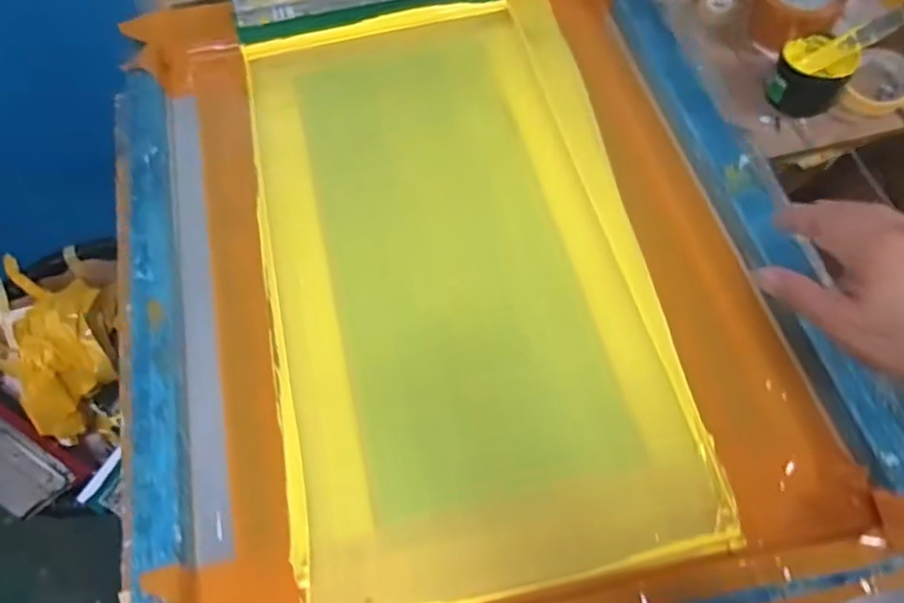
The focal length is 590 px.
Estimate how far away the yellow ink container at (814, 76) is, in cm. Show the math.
Edges: (772, 70), (856, 70)
Real size ≈ 11.1 cm
Size in pixels = 856 − 772 = 84 px
Distance = focal length × real size ÷ size in pixels = 590 × 11.1 ÷ 84 = 78.0 cm
